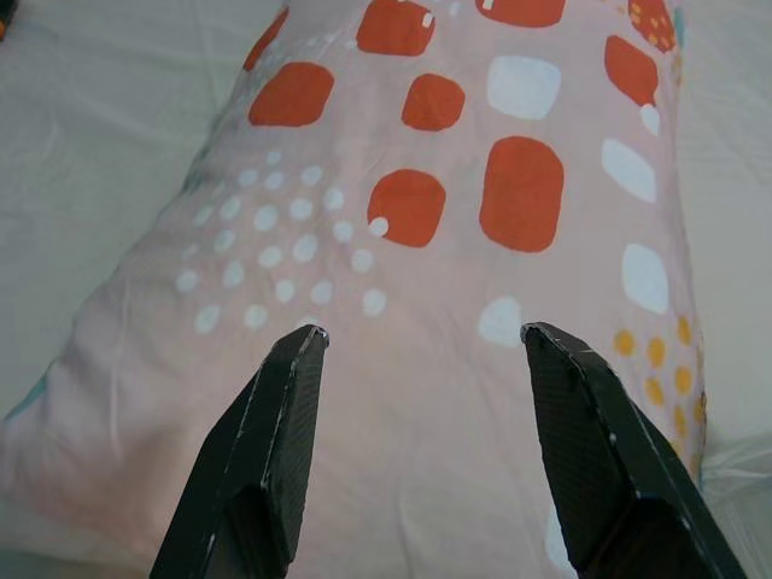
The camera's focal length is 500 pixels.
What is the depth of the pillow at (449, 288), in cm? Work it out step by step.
True size ~ 32.2 cm
Opposite edges: (100, 288), (690, 288)
Size in the image = 690 - 100 = 590 px
Distance = focal length * true size / size in the image = 500 * 32.2 / 590 = 27.3 cm
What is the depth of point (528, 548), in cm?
21.1
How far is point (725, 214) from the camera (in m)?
0.470
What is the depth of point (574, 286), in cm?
25.4
